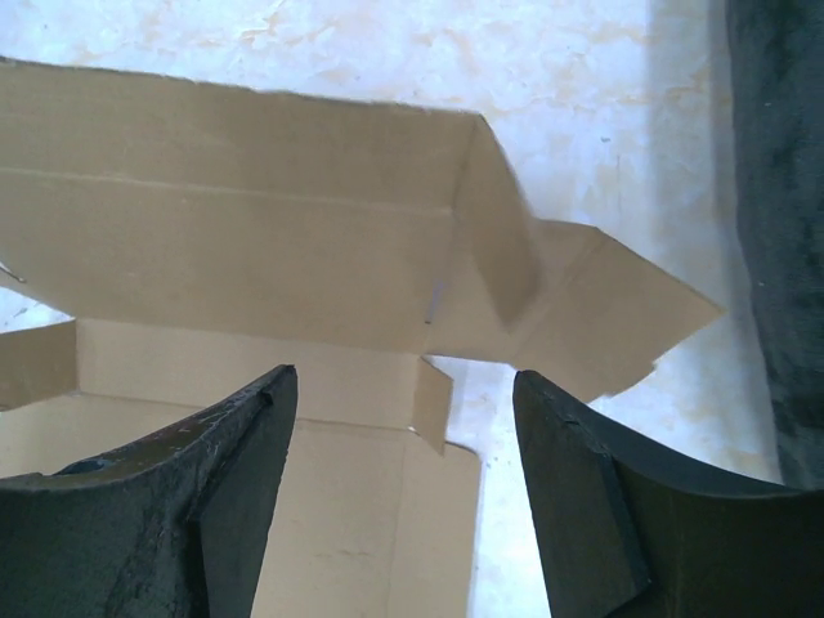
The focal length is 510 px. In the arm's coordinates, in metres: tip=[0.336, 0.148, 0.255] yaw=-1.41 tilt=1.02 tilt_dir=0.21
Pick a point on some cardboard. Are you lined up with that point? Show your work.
Cardboard: at (224, 234)
Going straight down, the gripper lands at: (424, 385)
Gap right in the picture: about -0.094 m
Gap up in the picture: about 0.072 m
Picture right, in the arm's axes = (cos(yaw), sin(yaw)) = (cos(-1.41), sin(-1.41)) = (0.160, -0.987)
Picture up, in the arm's axes = (-sin(yaw), cos(yaw)) = (0.987, 0.160)
Move = gap right * picture right + gap up * picture up = -0.094 * (0.160, -0.987) + 0.072 * (0.987, 0.160) = (0.056, 0.104) m
New position = tip + move = (0.336, 0.148) + (0.056, 0.104) = (0.392, 0.252) m
Length of the move = sqrt(0.056^2 + 0.104^2) = 0.118 m
Lined up (within 0.02 m)? 0.118 >= 0.02, so no
